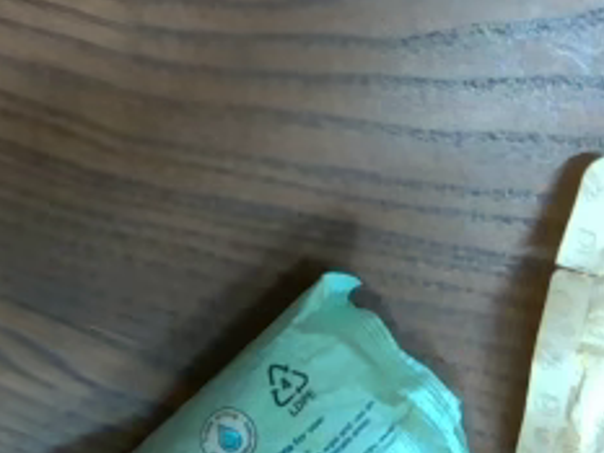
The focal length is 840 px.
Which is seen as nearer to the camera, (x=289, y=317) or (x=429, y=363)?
(x=289, y=317)

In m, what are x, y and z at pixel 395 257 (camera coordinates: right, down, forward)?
(0.022, 0.008, 0.207)

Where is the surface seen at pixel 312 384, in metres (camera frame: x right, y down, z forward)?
(0.002, 0.035, 0.187)

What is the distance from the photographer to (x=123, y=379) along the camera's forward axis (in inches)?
8.41

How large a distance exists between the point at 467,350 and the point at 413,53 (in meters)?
0.073

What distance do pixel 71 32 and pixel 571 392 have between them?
0.459ft

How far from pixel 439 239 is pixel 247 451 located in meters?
0.068

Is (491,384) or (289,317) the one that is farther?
(491,384)

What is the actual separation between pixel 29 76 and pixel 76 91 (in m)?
0.012

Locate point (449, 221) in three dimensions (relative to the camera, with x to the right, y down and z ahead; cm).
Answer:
(3.5, -0.1, 20.5)

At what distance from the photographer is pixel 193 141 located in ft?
0.662

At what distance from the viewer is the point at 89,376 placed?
213 millimetres

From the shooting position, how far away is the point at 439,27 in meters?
0.197

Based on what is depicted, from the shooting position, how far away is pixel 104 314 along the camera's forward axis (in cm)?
21.0

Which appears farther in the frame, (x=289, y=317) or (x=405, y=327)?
(x=405, y=327)

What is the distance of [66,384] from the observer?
214 millimetres

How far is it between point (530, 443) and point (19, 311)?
0.128m

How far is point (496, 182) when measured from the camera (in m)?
0.204

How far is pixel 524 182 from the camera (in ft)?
0.668

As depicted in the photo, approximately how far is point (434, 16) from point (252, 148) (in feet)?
0.168

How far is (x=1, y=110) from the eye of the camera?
20.1cm
